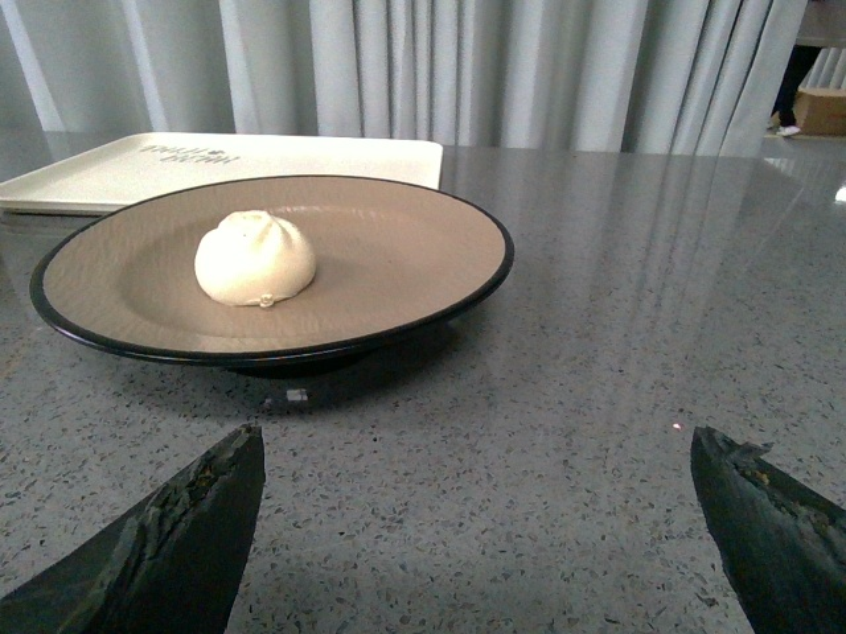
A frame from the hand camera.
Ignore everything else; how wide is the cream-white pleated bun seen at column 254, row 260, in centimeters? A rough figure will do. That'd be about 6 cm.
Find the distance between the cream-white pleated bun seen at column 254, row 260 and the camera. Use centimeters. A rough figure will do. It's about 24 cm away.
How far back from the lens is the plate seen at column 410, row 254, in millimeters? Estimated at 302 mm.
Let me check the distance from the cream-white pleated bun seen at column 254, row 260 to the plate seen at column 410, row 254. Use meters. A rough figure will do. Best guess: 0.09 m.
